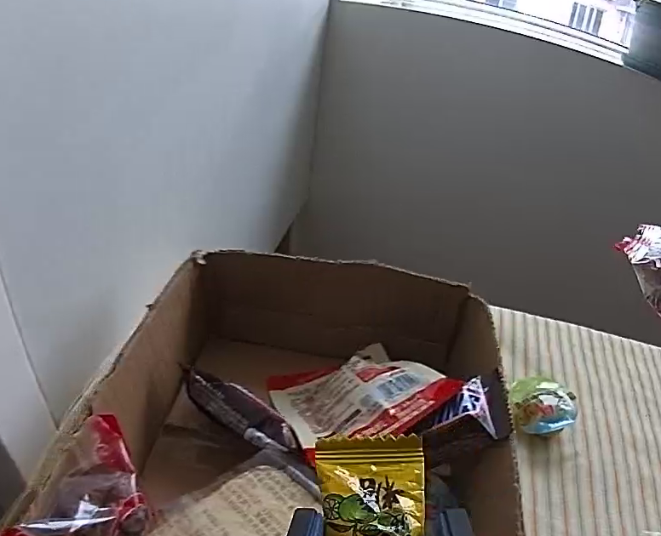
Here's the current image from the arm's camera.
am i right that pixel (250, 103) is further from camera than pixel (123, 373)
yes
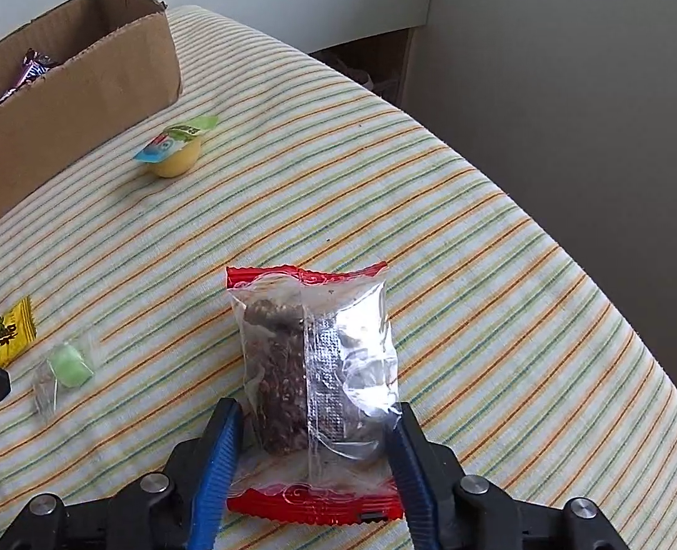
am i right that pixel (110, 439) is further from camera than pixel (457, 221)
no
